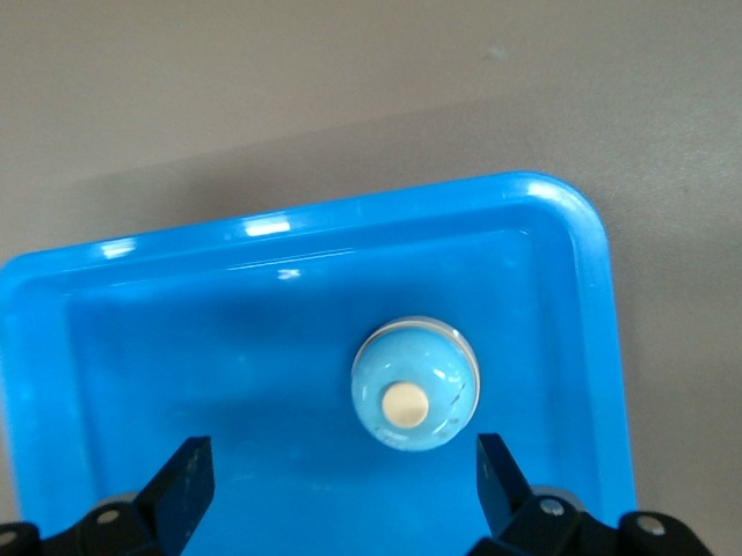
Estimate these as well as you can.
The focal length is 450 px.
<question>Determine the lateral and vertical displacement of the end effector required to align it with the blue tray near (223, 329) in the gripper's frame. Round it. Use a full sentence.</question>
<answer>The sideways and vertical offset from the gripper's axis to the blue tray near (223, 329) is 7 centimeters left and 2 centimeters up.</answer>
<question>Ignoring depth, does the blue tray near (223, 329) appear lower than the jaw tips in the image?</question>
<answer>No.</answer>
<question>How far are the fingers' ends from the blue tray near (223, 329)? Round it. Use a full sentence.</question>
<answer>The separation between the fingertips and the blue tray measures 12 centimeters.</answer>
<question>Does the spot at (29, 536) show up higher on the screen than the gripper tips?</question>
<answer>No.</answer>
